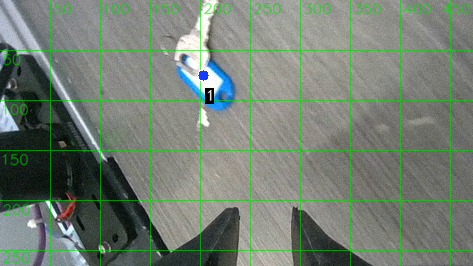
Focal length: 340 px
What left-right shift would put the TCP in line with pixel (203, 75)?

About 3.8 centimetres left.

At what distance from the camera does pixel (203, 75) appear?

Maybe 20.6 centimetres.

